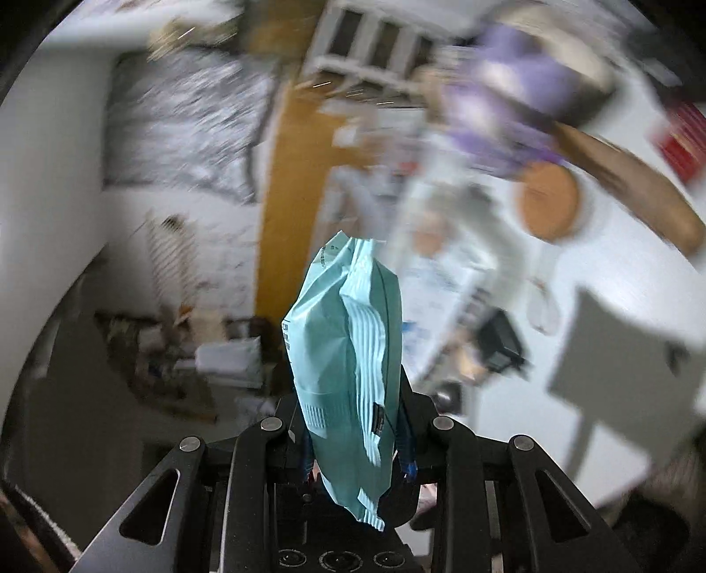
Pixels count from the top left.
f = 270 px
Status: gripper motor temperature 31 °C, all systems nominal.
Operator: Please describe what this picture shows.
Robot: A black gripper holds a crinkled light teal packet above a cluttered white surface, with various blurred items in the background.
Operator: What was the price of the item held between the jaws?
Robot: The photo cannot show its price.
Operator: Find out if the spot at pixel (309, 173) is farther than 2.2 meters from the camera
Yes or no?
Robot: no
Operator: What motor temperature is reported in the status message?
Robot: 31 °C
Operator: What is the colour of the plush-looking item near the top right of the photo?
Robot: Purple and white
